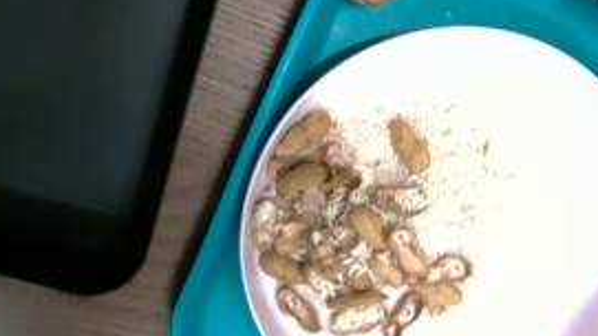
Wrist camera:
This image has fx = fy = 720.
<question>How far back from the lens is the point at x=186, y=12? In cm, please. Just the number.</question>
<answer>31.0</answer>
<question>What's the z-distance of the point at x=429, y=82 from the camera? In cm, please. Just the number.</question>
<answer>32.8</answer>
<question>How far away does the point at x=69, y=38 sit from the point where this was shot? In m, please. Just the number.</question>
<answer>0.301</answer>
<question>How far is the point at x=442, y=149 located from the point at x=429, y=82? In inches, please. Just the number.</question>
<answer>1.2</answer>
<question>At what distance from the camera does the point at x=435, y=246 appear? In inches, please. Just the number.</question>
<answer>13.5</answer>
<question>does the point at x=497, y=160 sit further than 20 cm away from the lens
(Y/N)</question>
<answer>Y</answer>
